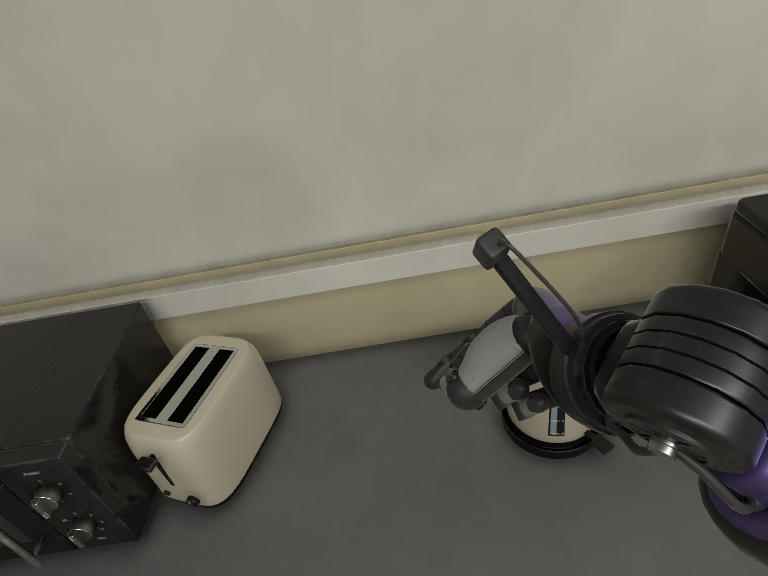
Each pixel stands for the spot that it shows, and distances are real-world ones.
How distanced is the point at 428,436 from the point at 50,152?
0.846 metres

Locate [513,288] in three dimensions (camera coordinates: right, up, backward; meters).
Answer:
(0.088, 0.000, -0.339)

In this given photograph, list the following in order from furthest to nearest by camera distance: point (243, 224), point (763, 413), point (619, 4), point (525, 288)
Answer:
point (243, 224), point (619, 4), point (525, 288), point (763, 413)

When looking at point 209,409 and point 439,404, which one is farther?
point 439,404

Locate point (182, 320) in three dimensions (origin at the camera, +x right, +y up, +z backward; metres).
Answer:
(-0.441, -0.071, -1.093)

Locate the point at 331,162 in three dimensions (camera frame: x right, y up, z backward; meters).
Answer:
(-0.095, 0.228, -0.906)

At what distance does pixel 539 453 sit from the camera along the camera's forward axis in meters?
0.874

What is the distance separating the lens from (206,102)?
0.830 metres

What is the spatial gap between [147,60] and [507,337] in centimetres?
71.4

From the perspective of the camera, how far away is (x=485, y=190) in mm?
959

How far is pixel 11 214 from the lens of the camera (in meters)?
0.932

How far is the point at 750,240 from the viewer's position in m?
0.825

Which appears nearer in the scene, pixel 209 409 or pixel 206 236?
pixel 209 409

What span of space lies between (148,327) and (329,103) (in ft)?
1.873

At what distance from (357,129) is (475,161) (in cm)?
22.5

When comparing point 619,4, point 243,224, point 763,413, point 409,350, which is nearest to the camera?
point 763,413

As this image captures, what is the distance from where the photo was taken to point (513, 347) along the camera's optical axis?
0.449 m

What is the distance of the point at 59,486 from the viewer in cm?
75.5

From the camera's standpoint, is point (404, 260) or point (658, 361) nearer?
point (658, 361)

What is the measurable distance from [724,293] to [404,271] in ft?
2.471

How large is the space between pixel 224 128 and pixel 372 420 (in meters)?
0.613

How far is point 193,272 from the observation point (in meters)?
1.024

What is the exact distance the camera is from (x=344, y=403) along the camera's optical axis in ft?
3.444
